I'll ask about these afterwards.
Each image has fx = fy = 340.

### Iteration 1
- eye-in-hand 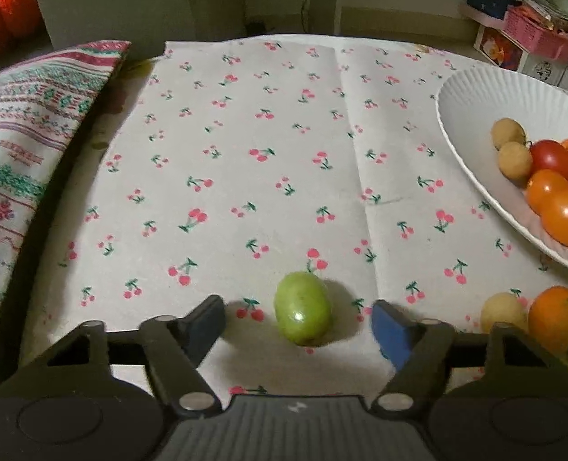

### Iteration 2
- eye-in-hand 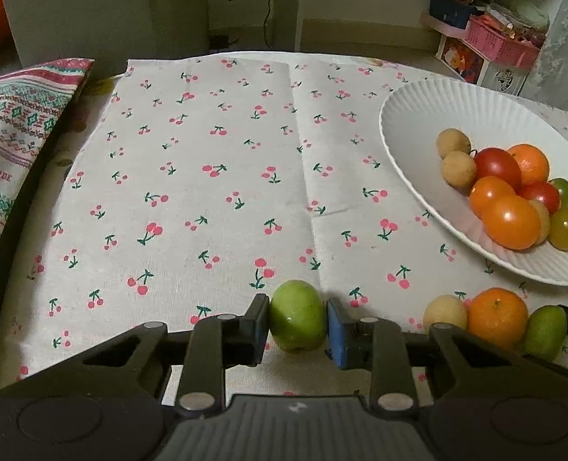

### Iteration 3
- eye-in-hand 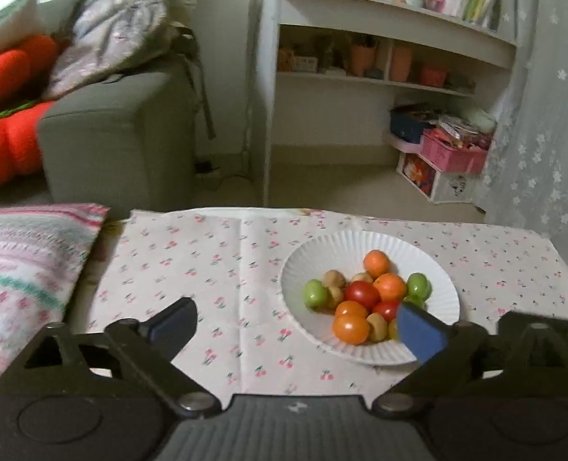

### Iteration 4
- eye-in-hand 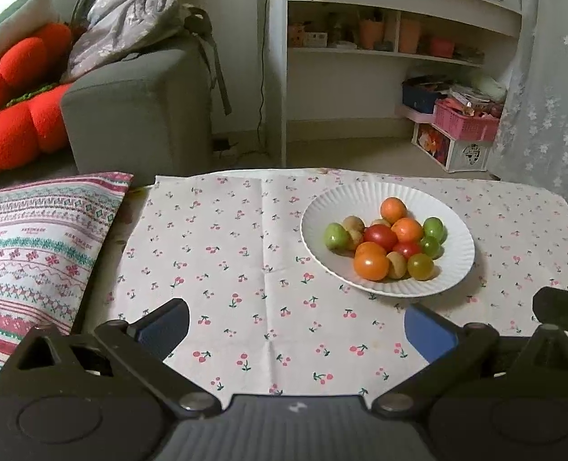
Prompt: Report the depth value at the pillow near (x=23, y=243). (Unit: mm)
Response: 317 millimetres

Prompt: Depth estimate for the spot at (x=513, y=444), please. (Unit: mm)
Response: 39 millimetres

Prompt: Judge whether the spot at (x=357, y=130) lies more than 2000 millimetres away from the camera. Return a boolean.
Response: False

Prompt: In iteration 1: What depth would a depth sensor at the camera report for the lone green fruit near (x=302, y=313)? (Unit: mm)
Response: 140 millimetres

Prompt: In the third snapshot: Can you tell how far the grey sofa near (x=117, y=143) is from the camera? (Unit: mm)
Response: 437 millimetres

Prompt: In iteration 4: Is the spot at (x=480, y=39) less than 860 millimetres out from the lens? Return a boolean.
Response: False

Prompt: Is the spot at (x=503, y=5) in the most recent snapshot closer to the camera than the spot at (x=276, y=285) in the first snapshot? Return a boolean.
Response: False

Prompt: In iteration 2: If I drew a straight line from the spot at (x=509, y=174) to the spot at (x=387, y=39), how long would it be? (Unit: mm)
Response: 1270 millimetres

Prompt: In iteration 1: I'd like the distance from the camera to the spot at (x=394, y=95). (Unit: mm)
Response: 261 millimetres

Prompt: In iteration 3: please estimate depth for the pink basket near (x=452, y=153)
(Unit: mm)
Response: 1149 millimetres

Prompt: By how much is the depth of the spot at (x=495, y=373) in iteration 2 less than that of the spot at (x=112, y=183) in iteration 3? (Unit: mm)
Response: 411 millimetres

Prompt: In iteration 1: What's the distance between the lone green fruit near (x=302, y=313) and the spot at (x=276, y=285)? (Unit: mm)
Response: 33 millimetres

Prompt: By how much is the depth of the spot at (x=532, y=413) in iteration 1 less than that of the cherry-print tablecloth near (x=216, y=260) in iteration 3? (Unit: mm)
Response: 408 millimetres

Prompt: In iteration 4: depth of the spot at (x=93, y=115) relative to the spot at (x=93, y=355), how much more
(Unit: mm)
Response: 369 millimetres

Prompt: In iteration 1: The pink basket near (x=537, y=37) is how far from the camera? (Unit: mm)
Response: 720 millimetres

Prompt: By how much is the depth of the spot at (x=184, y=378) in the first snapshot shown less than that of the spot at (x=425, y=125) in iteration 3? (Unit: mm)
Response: 1189 millimetres

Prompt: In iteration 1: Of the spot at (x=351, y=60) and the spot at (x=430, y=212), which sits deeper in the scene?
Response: The spot at (x=351, y=60)

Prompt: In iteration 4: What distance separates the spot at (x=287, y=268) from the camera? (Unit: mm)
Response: 394 millimetres

